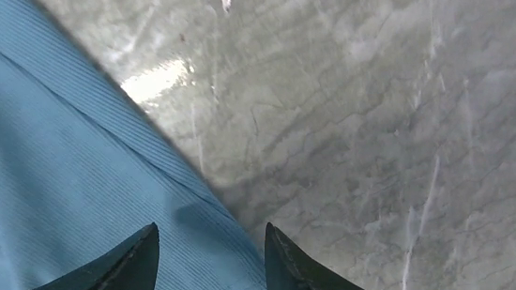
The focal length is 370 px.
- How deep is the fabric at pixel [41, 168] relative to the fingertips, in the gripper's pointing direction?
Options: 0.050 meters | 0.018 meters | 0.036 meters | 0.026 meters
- 0.036 meters
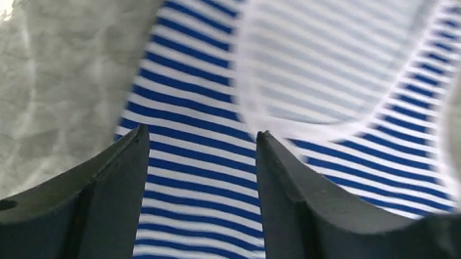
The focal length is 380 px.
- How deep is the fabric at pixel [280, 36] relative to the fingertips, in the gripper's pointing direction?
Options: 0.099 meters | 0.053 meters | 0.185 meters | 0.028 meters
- 0.099 meters
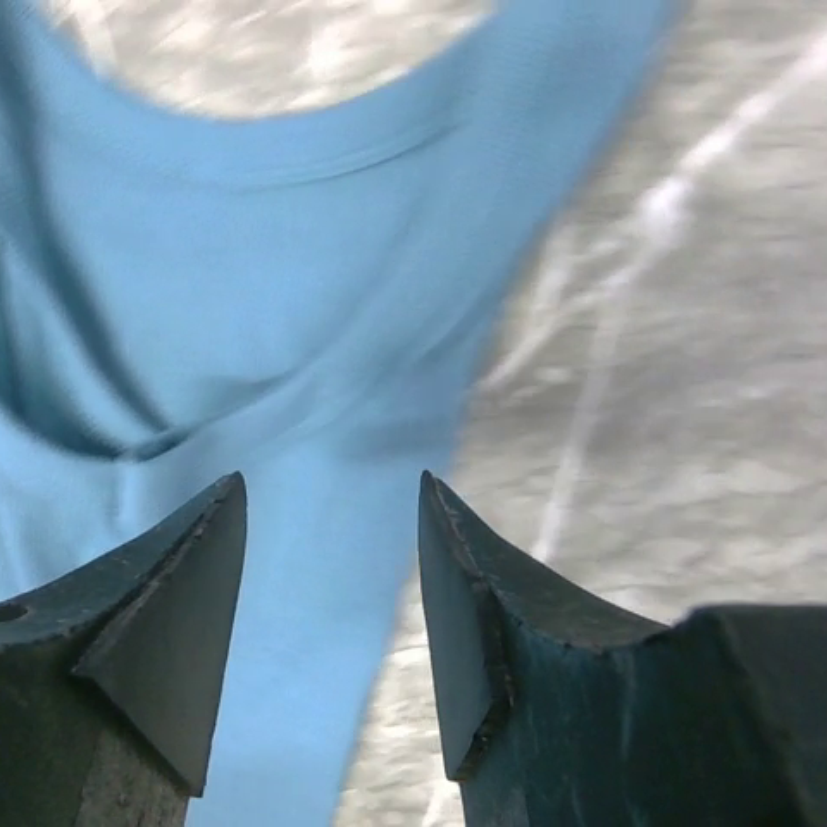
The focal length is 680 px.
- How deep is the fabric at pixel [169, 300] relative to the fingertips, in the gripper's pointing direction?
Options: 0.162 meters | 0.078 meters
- 0.078 meters
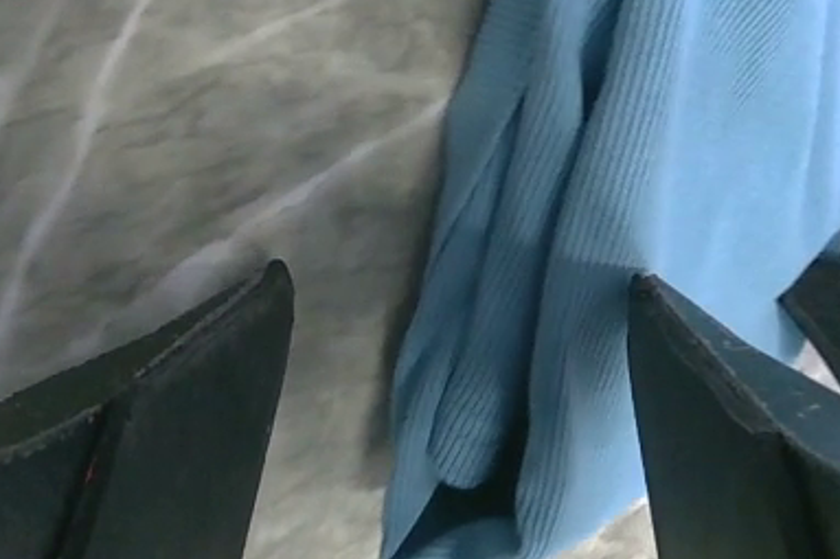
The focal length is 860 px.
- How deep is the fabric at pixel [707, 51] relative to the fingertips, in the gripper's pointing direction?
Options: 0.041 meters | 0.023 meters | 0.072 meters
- 0.041 meters
